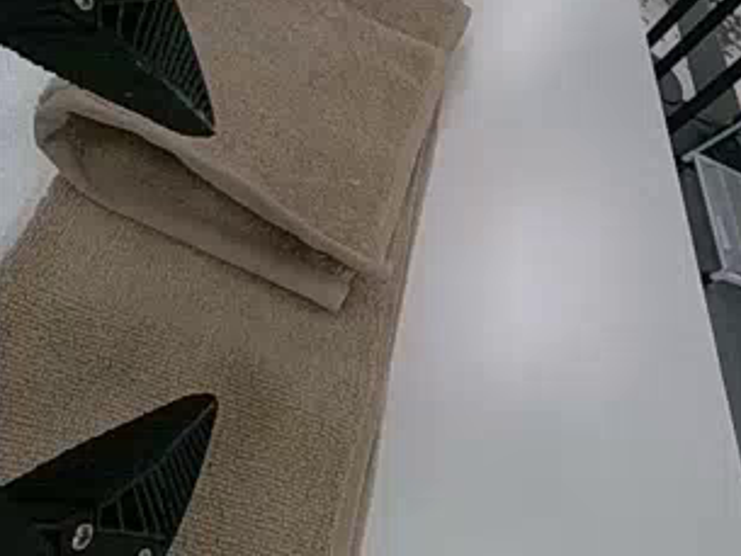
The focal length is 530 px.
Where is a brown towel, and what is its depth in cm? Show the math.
Position in the image: (134, 319)
Endpoints: (39, 210), (401, 283)
Span in the image = sqrt((401 - 39)**2 + (283 - 210)**2) = 369 px
Real span ~ 16.4 cm
Depth = focal length * real span / span in the image = 530 * 16.4 / 369 = 23.6 cm
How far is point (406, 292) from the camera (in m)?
0.289
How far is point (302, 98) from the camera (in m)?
0.294
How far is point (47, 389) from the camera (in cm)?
19.5
